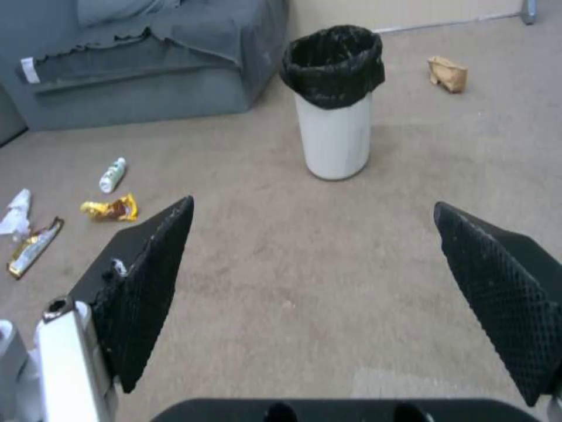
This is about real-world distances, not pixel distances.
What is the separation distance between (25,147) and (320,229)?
1703mm

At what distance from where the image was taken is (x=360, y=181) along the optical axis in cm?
80.9

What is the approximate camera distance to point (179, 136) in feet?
4.07

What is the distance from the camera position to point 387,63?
4.266 ft

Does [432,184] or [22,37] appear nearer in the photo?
[432,184]

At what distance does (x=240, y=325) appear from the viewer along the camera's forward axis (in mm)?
595

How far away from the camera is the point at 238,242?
753mm

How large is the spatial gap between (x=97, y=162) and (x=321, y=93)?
1.04 m

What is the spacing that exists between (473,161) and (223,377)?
29.51 inches

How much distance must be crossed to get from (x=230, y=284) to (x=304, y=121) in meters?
0.39

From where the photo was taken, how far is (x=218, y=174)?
98.0 cm

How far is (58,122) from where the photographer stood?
1.57 meters

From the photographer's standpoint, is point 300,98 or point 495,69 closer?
point 300,98

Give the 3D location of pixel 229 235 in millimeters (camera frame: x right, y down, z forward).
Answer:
(-139, 43, 776)

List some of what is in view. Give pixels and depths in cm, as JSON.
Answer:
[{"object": "bin", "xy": [333, 99], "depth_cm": 70.5}]

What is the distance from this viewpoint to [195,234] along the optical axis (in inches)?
31.64

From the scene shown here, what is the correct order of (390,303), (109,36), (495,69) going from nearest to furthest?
(390,303)
(495,69)
(109,36)

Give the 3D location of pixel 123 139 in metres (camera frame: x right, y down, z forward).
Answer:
(-0.742, -0.265, 1.341)
